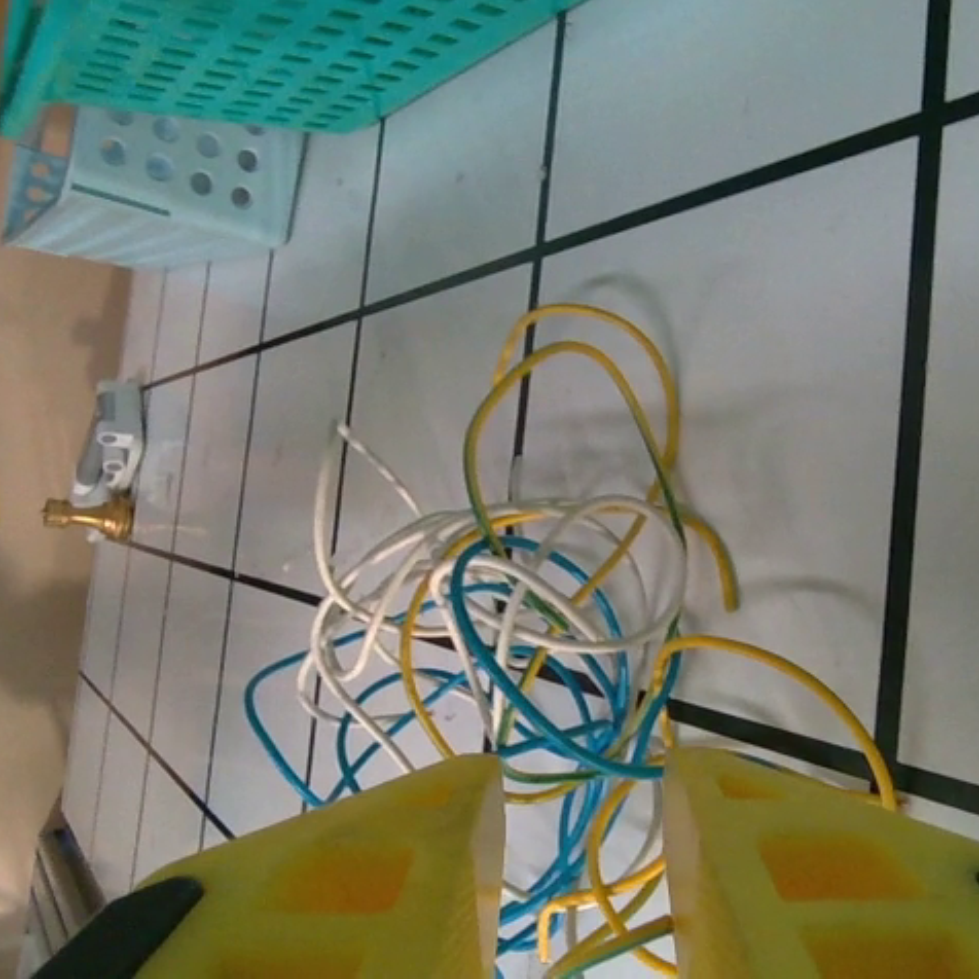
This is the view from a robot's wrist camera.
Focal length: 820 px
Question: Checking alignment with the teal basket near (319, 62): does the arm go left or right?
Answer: Left, as far as I can tell.

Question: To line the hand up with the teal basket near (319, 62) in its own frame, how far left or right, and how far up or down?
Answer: You'd move 2.7in left and 3.1in up.

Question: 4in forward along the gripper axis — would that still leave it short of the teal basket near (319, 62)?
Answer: Yes.

